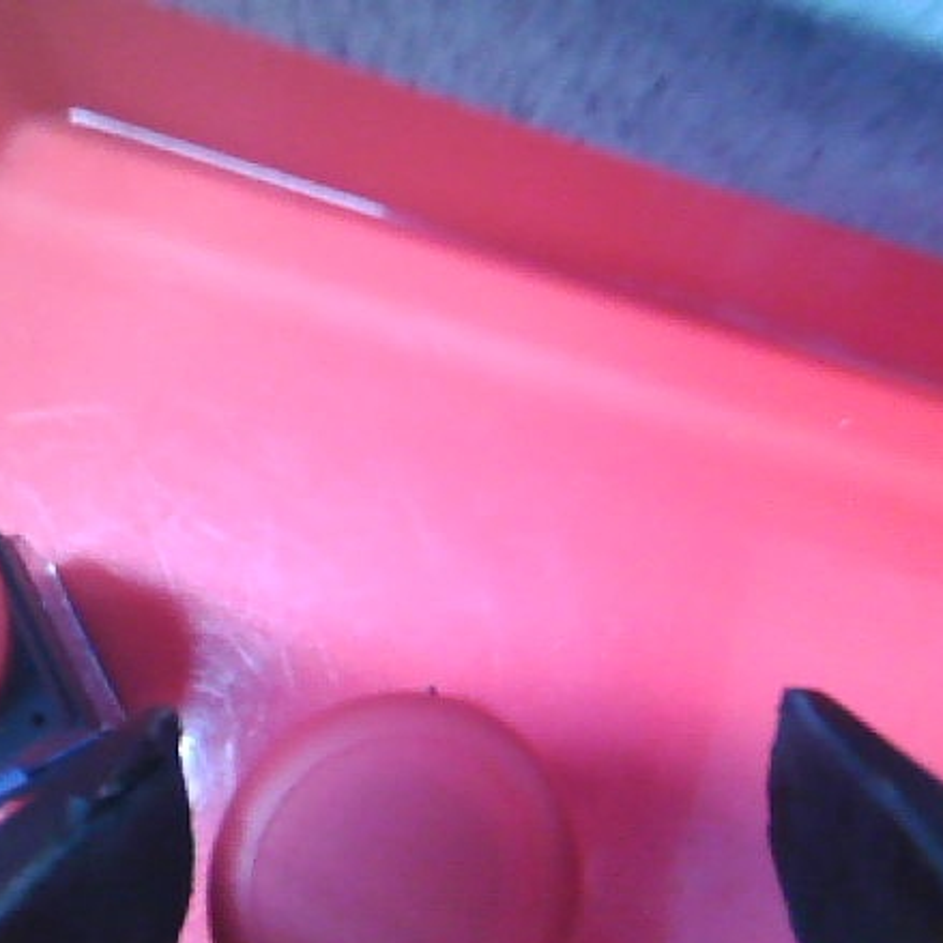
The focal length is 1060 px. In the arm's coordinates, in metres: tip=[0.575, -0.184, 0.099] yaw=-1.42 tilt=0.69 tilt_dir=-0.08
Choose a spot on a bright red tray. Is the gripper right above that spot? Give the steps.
Bright red tray: pixel (460, 439)
Going straight down, the gripper lands at: (501, 781)
Offset right in the image ≈ 0.006 m, ignoring height (the point only appears left of the landing spot because of the viewpoint)
Offset up in the image ≈ 0.064 m
Image right, in the arm's axes = (cos(yaw), sin(yaw)) = (cos(-1.42), sin(-1.42)) = (0.150, -0.989)
Image up, in the arm's axes = (-sin(yaw), cos(yaw)) = (0.989, 0.150)
Move = offset right × image right + offset up × image up = 0.006 × (0.150, -0.989) + 0.064 × (0.989, 0.150) = (0.064, 0.004) m
Target = tip + move = (0.575, -0.184) + (0.064, 0.004) = (0.639, -0.180) m
Distance to move = √(0.064² + 0.004²) = 0.064 m
Lined up (within 0.02 m)? 0.064 ≥ 0.02, so no
